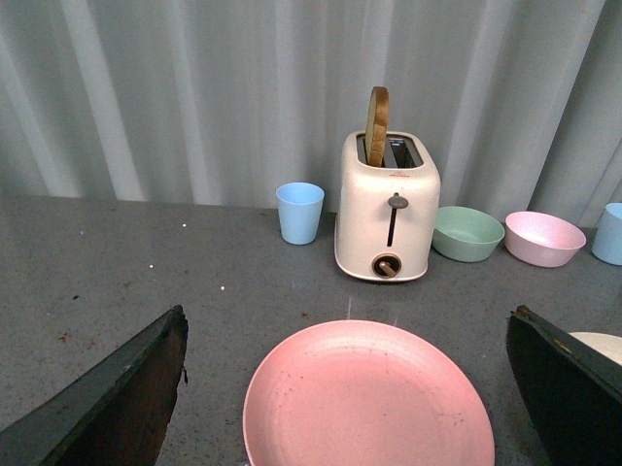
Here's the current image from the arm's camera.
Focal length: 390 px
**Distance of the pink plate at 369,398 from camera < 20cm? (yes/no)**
No.

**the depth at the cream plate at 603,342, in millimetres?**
It's about 444mm away.

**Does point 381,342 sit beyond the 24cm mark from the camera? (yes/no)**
Yes.

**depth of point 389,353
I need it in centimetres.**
Depth: 43.9cm.

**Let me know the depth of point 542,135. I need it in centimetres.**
Maybe 61.0cm.

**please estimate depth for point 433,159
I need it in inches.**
Approximately 27.2in.

